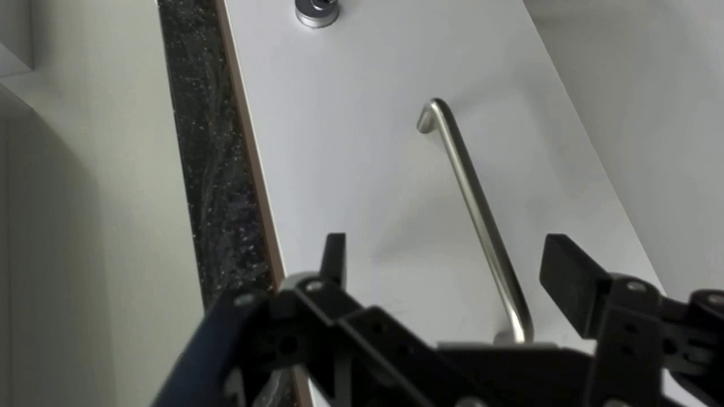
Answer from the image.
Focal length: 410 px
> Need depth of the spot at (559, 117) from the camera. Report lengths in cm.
Its depth is about 21.0 cm.
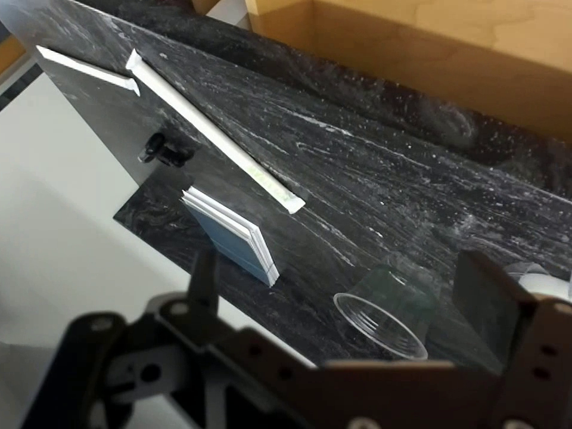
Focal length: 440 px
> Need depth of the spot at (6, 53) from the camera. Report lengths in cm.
Its depth is about 346.8 cm.
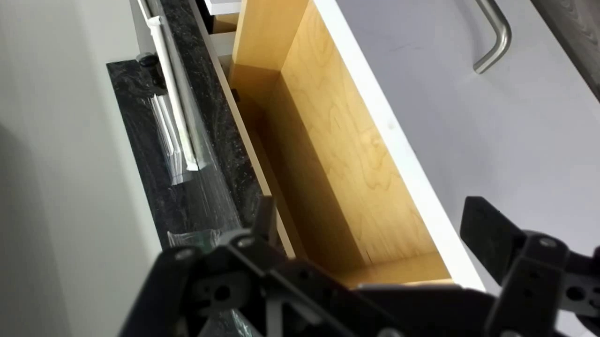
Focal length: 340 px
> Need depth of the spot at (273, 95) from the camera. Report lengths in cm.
Its depth is about 61.7 cm.
